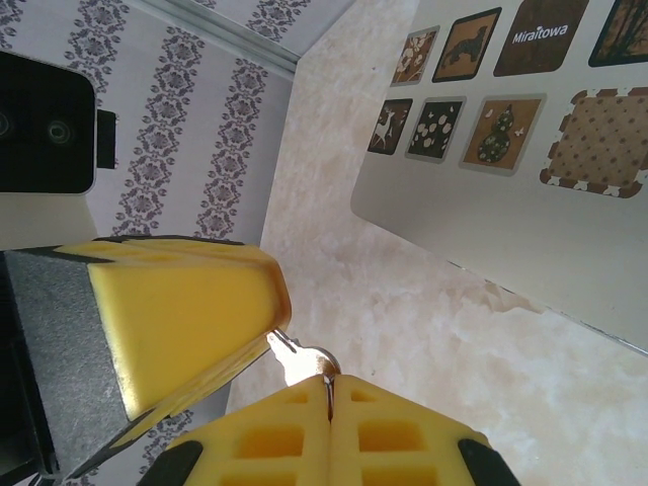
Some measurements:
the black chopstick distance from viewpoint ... No black chopstick in view
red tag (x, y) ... Can't see any red tag
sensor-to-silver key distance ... 97 millimetres
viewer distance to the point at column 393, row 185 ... 260 millimetres
